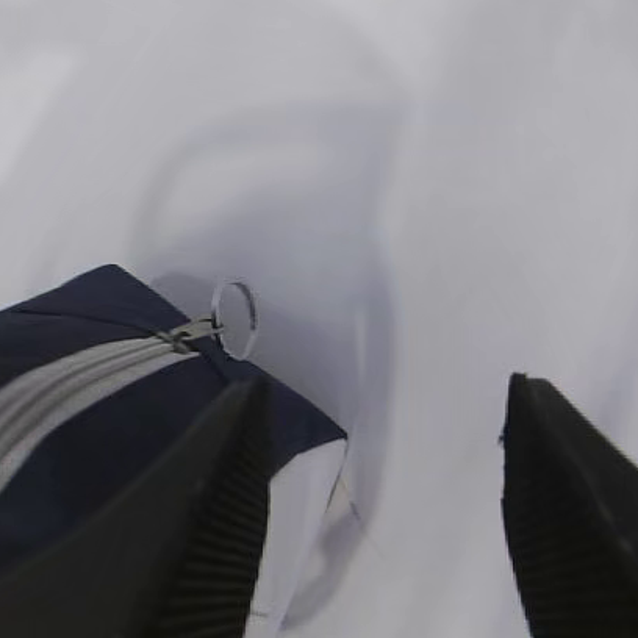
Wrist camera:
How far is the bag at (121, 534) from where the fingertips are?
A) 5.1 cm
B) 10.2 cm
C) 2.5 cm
A
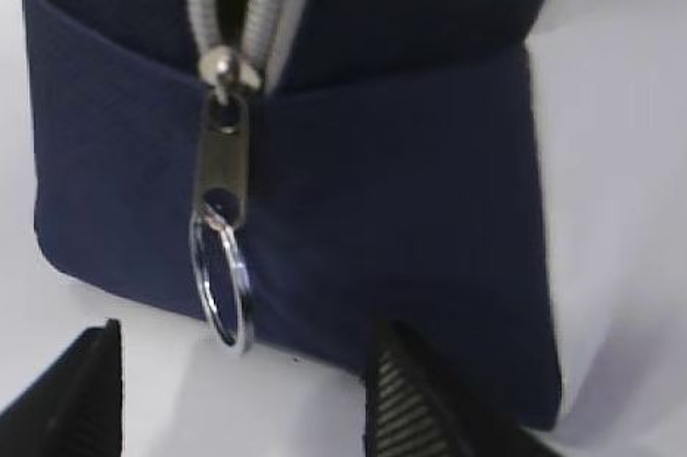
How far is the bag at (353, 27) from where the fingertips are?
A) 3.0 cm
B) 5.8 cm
B
